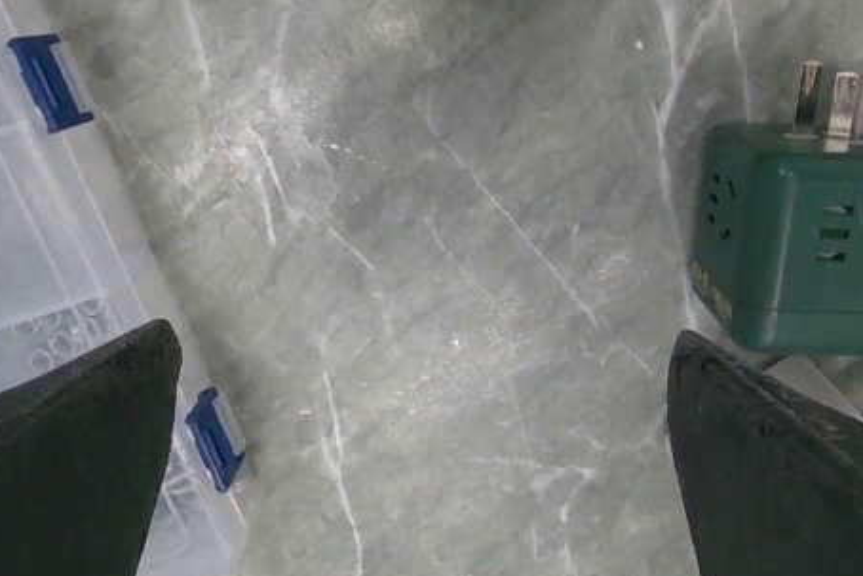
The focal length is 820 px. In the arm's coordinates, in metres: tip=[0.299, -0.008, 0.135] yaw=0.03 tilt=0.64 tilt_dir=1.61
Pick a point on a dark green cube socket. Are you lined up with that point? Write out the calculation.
Dark green cube socket: pixel (824, 221)
Spot straight below the gripper: (440, 202)
Gap right in the image ≈ 0.102 m
Gap up in the image ≈ 0.008 m, after correcting for the viewing angle (in raw pixels, the point is below the landing spot)
Image right, in the arm's axes = (cos(yaw), sin(yaw)) = (cos(0.03), sin(0.03)) = (1.000, 0.030)
Image up, in the arm's axes = (-sin(yaw), cos(yaw)) = (-0.030, 1.000)
Move = gap right × image right + gap up × image up = 0.102 × (1.000, 0.030) + 0.008 × (-0.030, 1.000) = (0.102, 0.011) m
Goal = tip + move = (0.299, -0.008) + (0.102, 0.011) = (0.401, 0.003) m
Length of the move = √(0.102² + 0.011²) = 0.103 m
Lined up (within 0.02 m)? 0.103 ≥ 0.02, so no
